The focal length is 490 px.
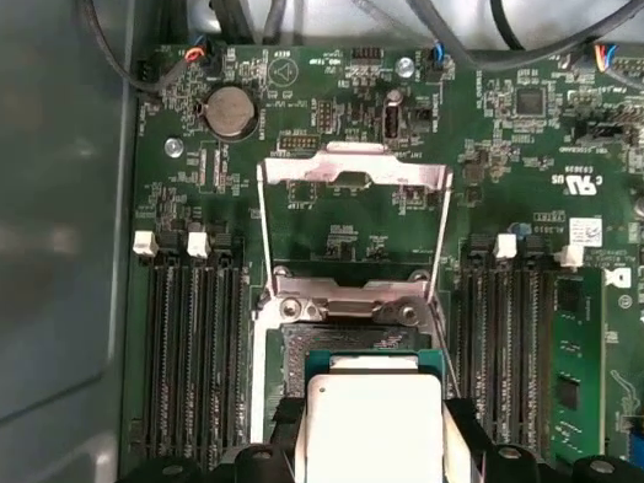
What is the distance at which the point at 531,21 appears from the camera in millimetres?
209

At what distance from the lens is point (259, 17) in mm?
220

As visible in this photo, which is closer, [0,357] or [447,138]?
[0,357]

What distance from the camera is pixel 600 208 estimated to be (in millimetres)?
191

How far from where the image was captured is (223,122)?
197 mm

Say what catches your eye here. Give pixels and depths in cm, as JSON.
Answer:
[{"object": "cpu cover", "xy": [354, 159], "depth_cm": 14.5}, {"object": "green motherboard", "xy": [361, 98], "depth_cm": 19.9}]

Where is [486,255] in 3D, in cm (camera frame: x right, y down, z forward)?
(6.1, 0.5, 18.0)

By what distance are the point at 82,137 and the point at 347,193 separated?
9.8 cm

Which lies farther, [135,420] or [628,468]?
[135,420]

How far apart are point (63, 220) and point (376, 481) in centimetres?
13.1

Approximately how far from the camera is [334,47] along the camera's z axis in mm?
201

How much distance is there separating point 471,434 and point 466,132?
0.397ft

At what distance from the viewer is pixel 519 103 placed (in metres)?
0.194

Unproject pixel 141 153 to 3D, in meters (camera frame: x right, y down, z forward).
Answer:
(-0.074, -0.037, 0.205)

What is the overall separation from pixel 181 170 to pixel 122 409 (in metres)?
0.100

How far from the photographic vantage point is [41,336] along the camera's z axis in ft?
0.504

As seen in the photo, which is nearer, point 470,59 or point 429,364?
point 429,364

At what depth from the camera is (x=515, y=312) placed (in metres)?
0.189
